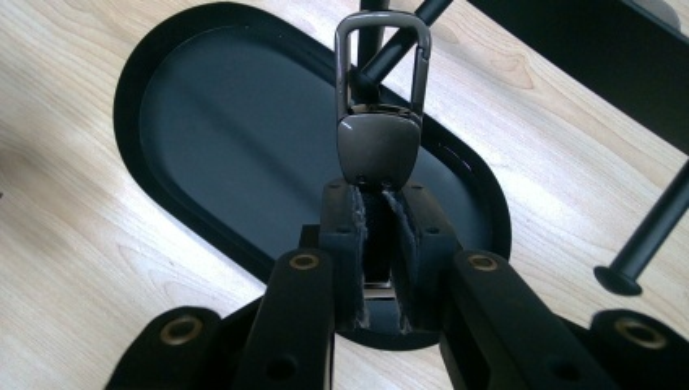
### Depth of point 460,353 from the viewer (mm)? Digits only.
69

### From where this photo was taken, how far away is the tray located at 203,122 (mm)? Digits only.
268

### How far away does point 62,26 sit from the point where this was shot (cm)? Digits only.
27.6

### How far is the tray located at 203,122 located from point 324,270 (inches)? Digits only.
9.2

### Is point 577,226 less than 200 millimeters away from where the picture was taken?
nope

